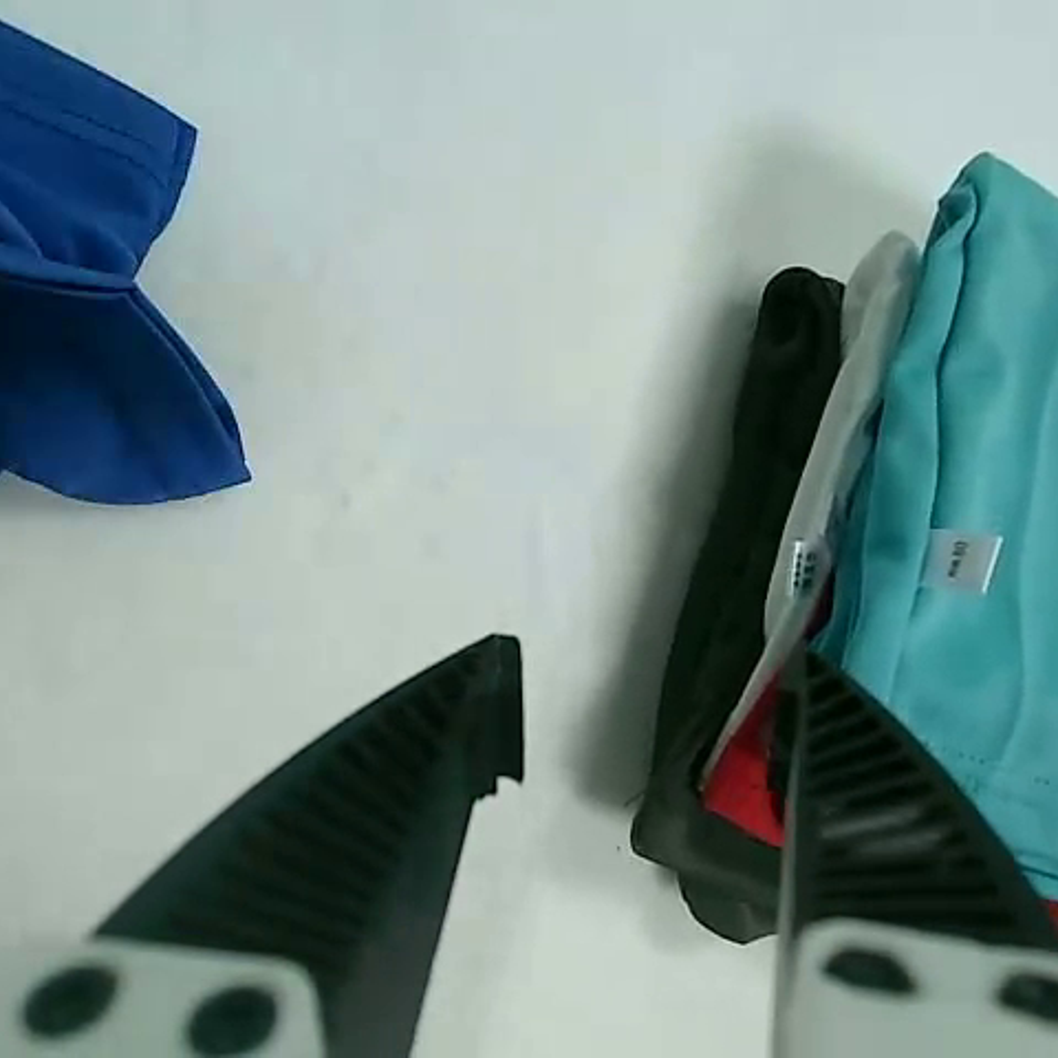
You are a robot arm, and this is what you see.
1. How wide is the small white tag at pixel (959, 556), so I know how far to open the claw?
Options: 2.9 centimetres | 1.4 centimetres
1.4 centimetres
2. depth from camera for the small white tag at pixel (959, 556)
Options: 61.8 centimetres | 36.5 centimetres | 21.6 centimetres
21.6 centimetres
